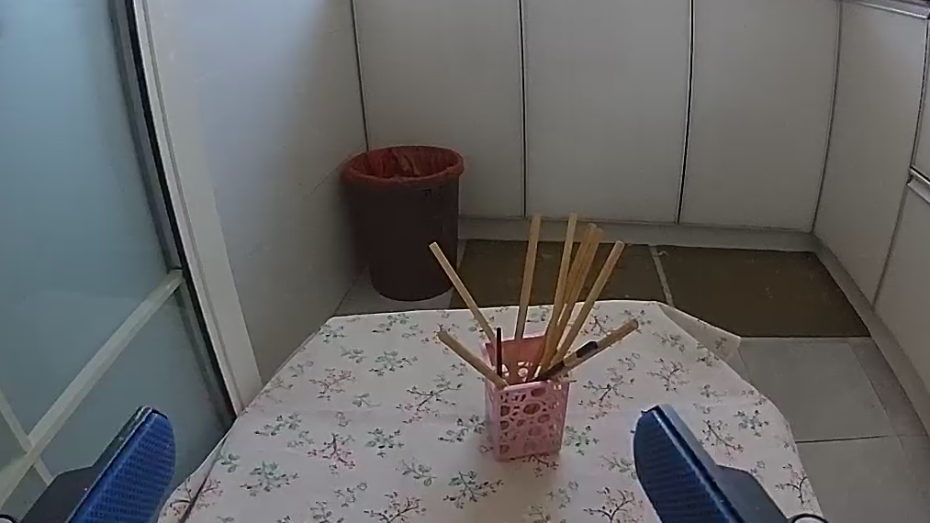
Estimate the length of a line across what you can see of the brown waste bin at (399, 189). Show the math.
True size ≈ 23.3 cm
Opposite edges: (352, 223), (457, 223)
Size in pixels = 457 − 352 = 105 px
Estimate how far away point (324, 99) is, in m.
1.154
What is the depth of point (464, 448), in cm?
54.9
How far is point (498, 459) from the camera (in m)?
0.530
